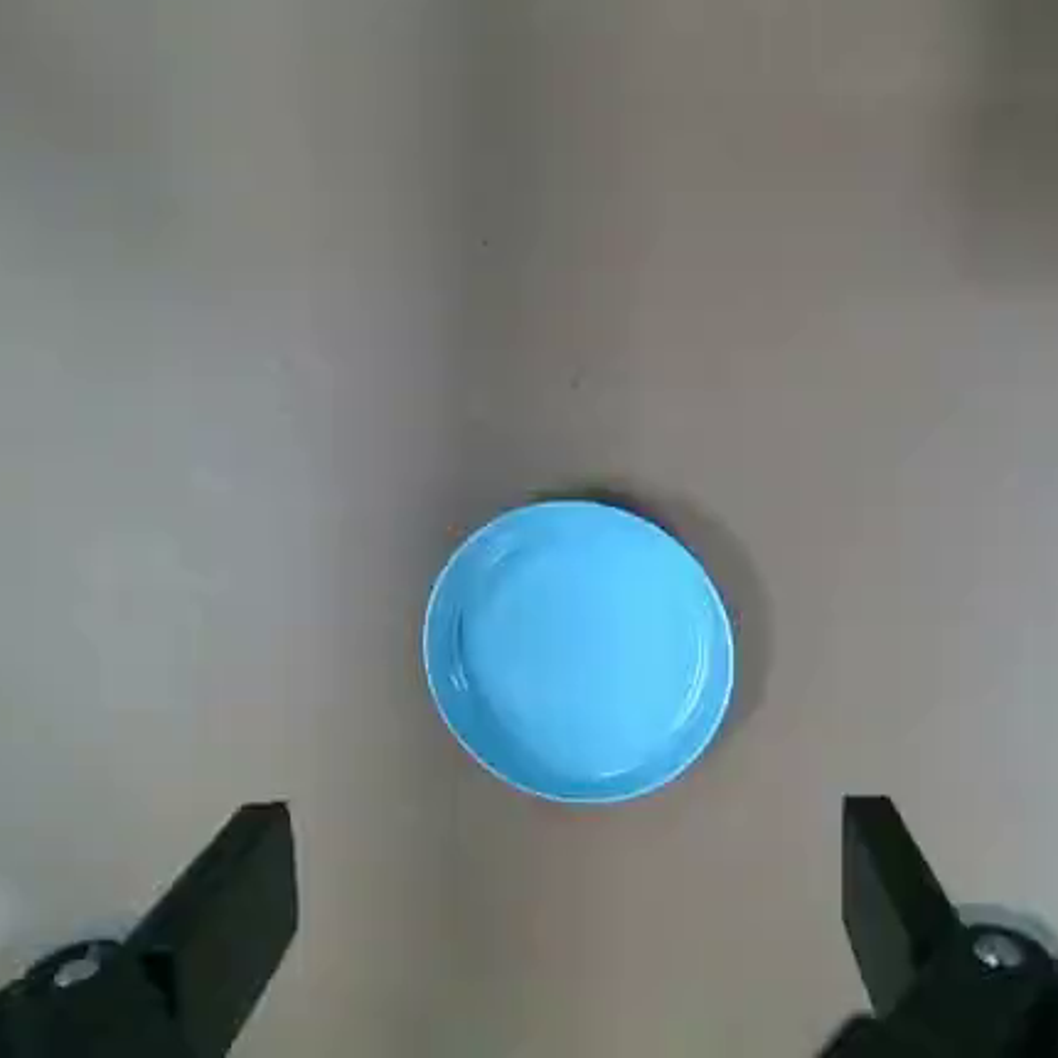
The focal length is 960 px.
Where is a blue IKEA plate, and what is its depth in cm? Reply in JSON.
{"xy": [579, 640], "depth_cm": 61.5}
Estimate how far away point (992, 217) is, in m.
0.540
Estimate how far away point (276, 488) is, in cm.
63.6
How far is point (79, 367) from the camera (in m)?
0.645
